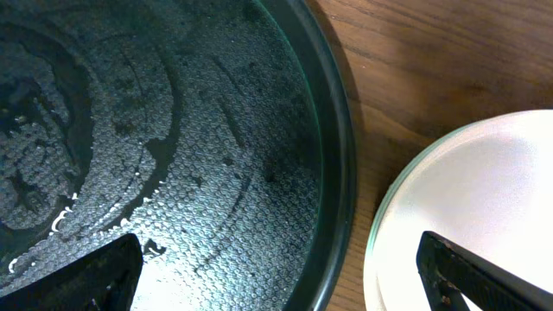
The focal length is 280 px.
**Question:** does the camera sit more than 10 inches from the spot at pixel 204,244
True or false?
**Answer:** False.

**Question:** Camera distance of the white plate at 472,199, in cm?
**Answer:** 17.6 centimetres.

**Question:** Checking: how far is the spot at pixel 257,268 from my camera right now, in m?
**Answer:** 0.177 metres.

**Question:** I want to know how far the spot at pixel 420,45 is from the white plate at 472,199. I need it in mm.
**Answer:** 106 millimetres.

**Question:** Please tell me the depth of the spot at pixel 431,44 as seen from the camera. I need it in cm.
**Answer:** 18.6 centimetres.

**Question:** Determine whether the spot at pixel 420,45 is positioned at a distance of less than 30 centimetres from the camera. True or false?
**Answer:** True.

